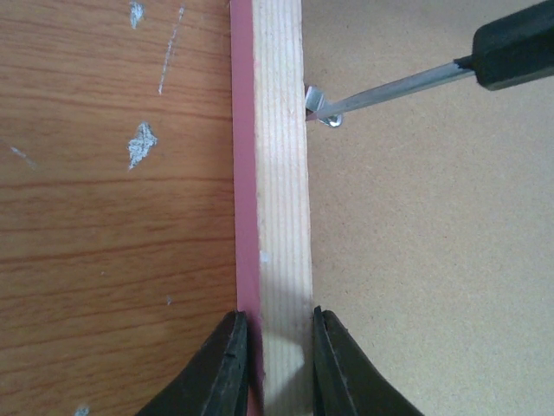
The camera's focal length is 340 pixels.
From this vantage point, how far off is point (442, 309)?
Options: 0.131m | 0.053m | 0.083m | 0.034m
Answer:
0.131m
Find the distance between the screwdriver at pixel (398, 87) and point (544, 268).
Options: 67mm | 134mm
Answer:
134mm
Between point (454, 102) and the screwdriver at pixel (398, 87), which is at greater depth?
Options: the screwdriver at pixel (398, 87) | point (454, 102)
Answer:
point (454, 102)
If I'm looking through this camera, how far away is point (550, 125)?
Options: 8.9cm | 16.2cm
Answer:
16.2cm
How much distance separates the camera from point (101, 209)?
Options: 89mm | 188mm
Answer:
89mm
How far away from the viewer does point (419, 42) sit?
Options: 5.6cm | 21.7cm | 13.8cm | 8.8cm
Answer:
13.8cm
